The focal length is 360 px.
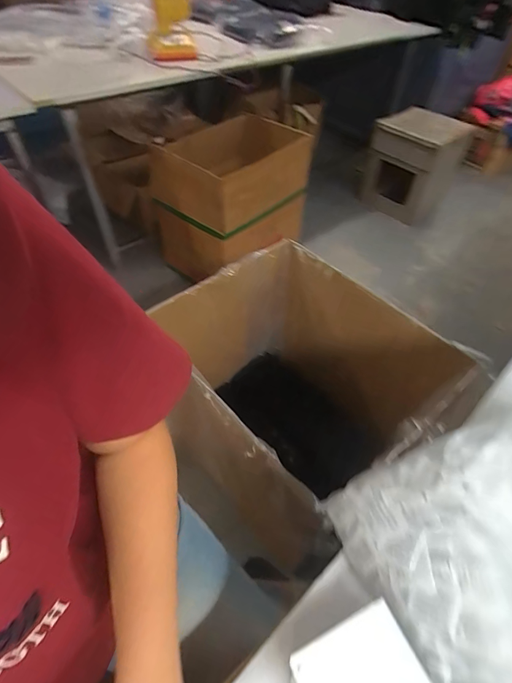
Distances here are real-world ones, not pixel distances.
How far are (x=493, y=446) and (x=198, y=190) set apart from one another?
1.26m

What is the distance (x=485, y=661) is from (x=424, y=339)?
70.2cm

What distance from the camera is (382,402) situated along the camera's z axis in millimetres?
1128

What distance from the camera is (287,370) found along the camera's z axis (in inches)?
50.00

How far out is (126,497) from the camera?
0.949 feet

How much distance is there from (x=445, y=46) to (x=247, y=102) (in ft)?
3.91

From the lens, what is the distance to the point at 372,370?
1.09 meters

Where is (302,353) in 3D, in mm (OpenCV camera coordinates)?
(156, 40, 1194)

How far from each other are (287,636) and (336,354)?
2.789 feet

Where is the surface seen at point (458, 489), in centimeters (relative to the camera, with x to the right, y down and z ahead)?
(21.3, 15.6, 37.7)

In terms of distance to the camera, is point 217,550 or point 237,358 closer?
point 217,550

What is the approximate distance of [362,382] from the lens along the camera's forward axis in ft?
3.74

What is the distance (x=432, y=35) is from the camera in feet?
6.71

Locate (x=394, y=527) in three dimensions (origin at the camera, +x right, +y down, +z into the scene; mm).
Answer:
(142, 191, 369)

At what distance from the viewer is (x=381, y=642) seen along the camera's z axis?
1.037ft

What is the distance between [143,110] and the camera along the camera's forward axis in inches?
95.79

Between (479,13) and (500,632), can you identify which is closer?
(500,632)

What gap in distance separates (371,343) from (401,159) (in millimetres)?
1522

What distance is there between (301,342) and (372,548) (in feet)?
2.68

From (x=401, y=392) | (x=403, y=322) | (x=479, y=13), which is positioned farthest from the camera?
(x=479, y=13)

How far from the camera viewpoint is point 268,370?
4.226ft

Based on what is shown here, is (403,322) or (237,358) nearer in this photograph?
(403,322)

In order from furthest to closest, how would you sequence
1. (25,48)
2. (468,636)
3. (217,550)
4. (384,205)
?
(384,205) → (25,48) → (217,550) → (468,636)
